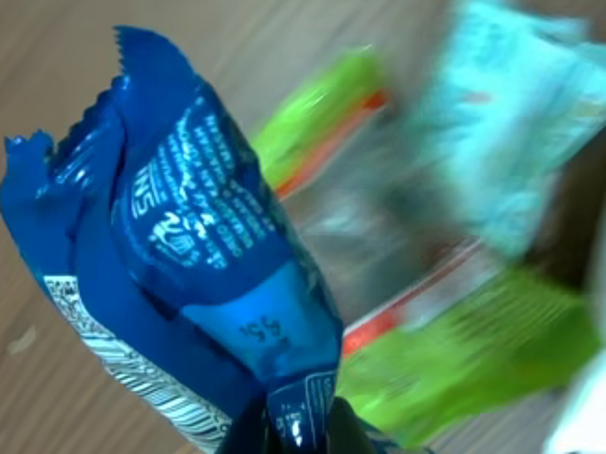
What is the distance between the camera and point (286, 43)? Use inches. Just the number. 11.2
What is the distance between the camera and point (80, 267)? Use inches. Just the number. 3.4
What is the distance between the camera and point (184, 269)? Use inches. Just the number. 3.3
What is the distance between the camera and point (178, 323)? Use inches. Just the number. 3.4
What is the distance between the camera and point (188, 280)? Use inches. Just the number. 3.3
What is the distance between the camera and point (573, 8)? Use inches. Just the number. 10.1
